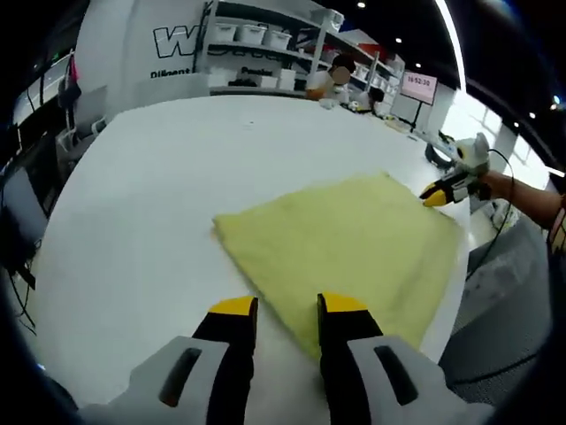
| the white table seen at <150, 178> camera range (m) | 0.220 |
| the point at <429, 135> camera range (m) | 2.518 |
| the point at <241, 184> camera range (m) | 0.244 |
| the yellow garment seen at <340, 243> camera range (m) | 0.196 |
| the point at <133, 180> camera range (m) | 0.210 |
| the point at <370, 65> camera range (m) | 2.675 |
